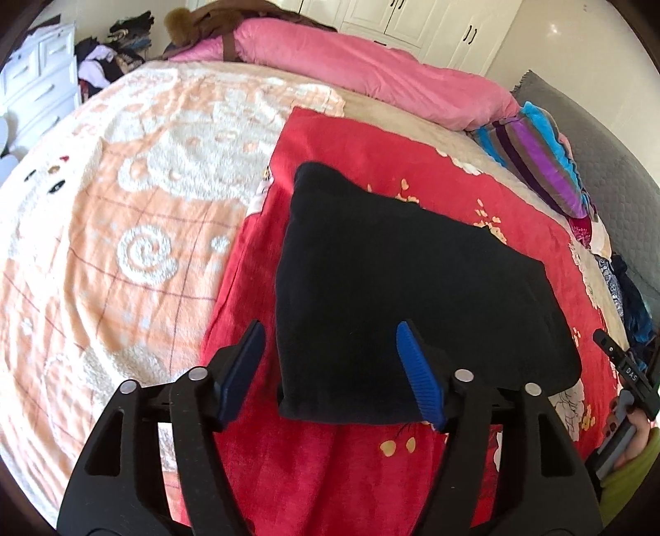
**Question:** How far is the red floral blanket @ (x=351, y=466) from where the picture was taken? Reply in plain English.
**Answer:** The camera is separated from the red floral blanket @ (x=351, y=466) by 13.2 cm.

**Question:** What distance separates the pink duvet roll @ (x=371, y=70) from the camera? Reply in plain English.
**Answer:** The pink duvet roll @ (x=371, y=70) appears at a camera distance of 55.6 cm.

**Question:** in the picture how much farther away the folded black garment @ (x=396, y=280) is than the point at (x=350, y=346)
Reply in plain English.
**Answer:** The depth of the folded black garment @ (x=396, y=280) minus the depth of the point at (x=350, y=346) comes out to 4.9 cm.

**Question:** Which has the larger depth value, the point at (x=229, y=130) or the point at (x=293, y=429)? Reply in plain English.
**Answer:** Ranking the point at (x=229, y=130) and the point at (x=293, y=429) by depth, the farther comes out as the point at (x=229, y=130).

